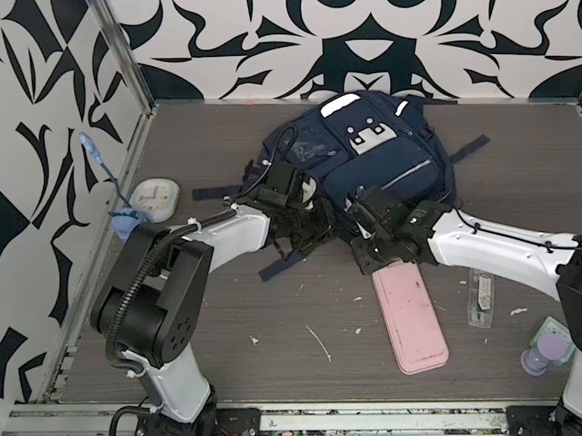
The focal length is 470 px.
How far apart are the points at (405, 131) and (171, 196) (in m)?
0.547
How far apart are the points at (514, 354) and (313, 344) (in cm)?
36.2
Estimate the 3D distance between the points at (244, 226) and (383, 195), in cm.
21.1
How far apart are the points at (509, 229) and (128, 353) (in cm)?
46.2
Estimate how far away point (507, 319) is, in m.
0.880
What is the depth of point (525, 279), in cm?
54.2
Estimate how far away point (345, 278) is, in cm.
93.1
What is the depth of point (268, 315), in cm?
88.4
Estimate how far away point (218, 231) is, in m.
0.578
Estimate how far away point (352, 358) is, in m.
0.834
